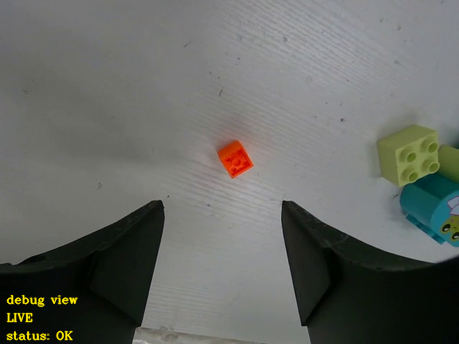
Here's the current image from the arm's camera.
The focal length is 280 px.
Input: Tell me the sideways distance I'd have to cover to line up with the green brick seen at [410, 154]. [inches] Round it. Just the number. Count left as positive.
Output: -5
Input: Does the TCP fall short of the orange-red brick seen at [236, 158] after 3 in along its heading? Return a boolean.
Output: False
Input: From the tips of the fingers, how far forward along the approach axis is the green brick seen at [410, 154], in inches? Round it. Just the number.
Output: 2
